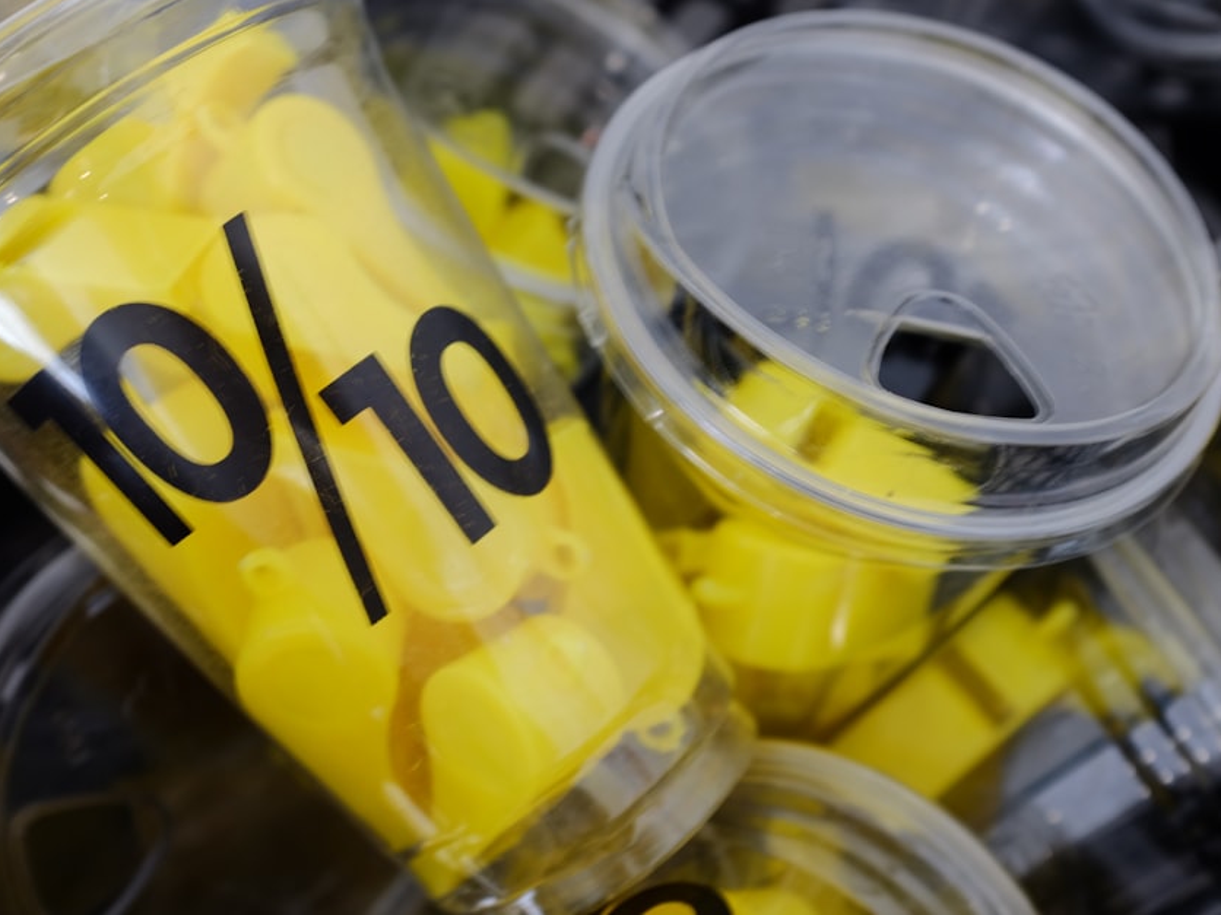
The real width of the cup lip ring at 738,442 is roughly 98 millimetres.
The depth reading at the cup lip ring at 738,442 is 242 millimetres.
